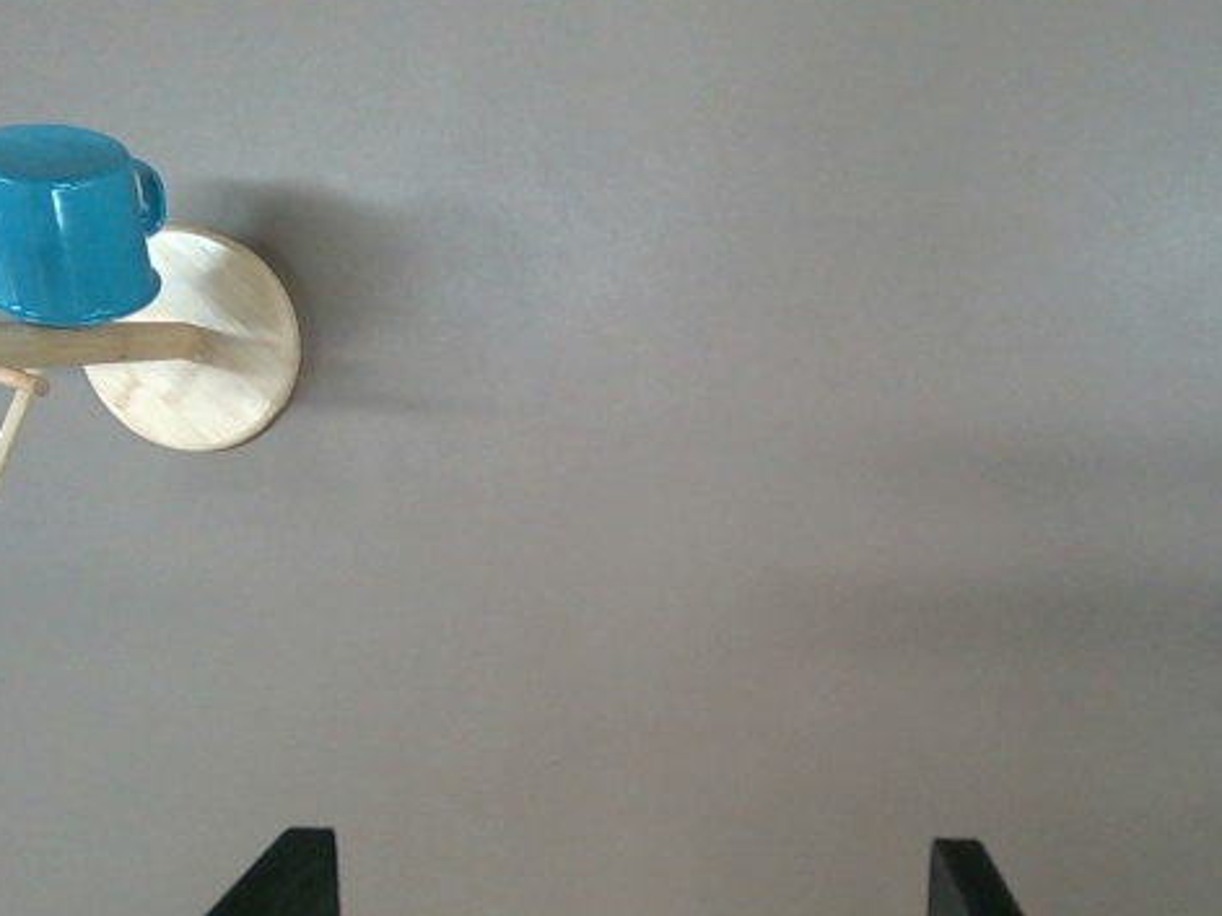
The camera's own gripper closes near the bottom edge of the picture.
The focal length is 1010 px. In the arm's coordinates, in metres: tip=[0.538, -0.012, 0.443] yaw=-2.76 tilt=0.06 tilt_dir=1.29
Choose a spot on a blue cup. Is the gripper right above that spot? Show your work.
Blue cup: at (71, 206)
Going straight down, the gripper lands at: (711, 515)
Error right in the image ≈ -0.276 m
Error up in the image ≈ 0.163 m
Image right, in the arm's axes = (cos(yaw), sin(yaw)) = (cos(-2.76), sin(-2.76)) = (-0.928, -0.372)
Image up, in the arm's axes = (-sin(yaw), cos(yaw)) = (0.372, -0.928)
Move = error right × image right + error up × image up = -0.276 × (-0.928, -0.372) + 0.163 × (0.372, -0.928) = (0.317, -0.049) m
Target = tip + move = (0.538, -0.012) + (0.317, -0.049) = (0.855, -0.061) m
Distance to move = √(0.317² + (-0.049)²) = 0.321 m
Lined up (within 0.02 m)? 0.321 ≥ 0.02, so no
